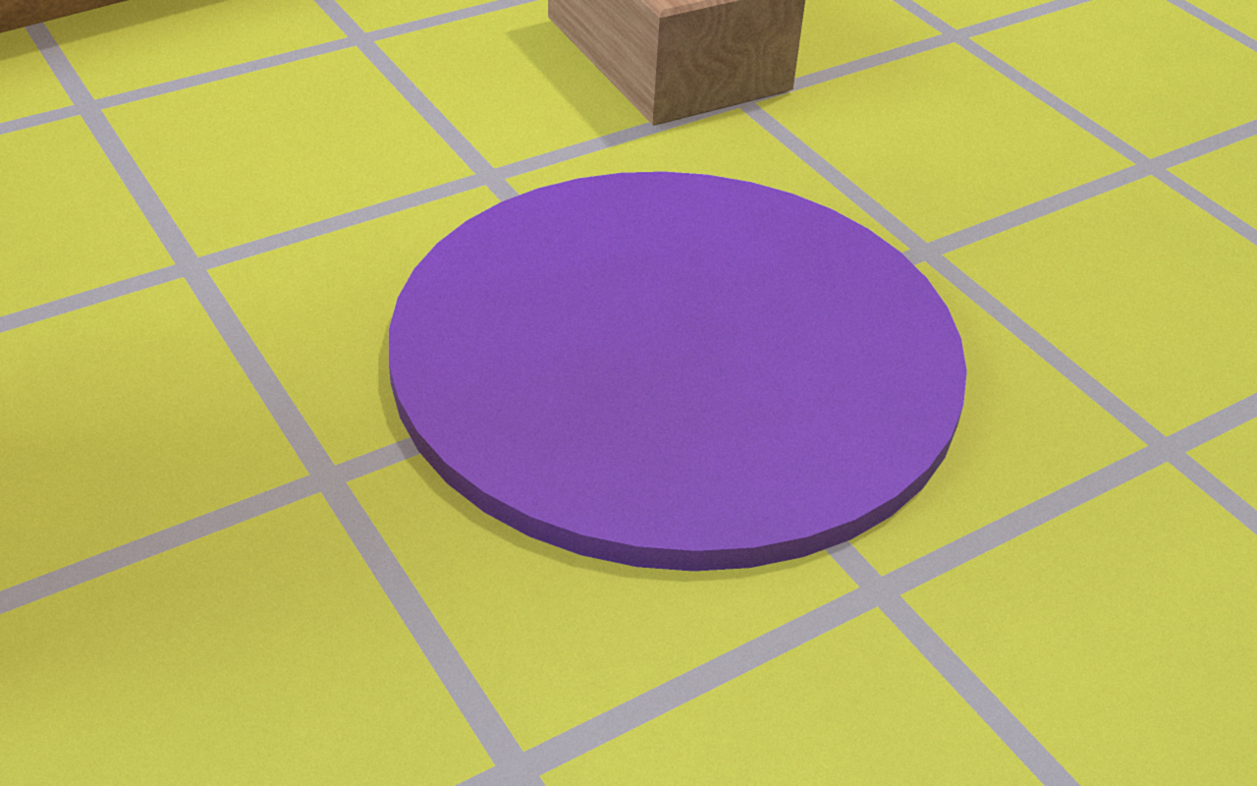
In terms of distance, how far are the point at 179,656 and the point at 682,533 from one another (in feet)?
0.209

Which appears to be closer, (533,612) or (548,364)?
(533,612)

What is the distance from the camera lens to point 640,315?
0.223 metres

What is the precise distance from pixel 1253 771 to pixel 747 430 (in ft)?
0.249

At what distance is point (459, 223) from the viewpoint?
0.805 feet

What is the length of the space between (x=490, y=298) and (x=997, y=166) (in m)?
0.099

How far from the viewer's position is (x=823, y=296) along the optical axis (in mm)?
229

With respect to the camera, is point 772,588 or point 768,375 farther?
point 768,375

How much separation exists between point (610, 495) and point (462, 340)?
1.48 inches

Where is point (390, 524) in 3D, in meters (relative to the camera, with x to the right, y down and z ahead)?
(-0.031, 0.017, 0.196)

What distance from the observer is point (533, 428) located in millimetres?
204

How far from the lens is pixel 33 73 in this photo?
27.3 cm

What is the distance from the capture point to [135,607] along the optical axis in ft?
0.602

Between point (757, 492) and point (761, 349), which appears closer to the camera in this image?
point (757, 492)

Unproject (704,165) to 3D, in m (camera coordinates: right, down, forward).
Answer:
(0.013, -0.040, 0.261)

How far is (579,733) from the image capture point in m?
0.173

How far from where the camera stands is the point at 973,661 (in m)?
0.183

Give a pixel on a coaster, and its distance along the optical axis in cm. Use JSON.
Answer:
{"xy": [676, 370], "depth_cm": 21.5}
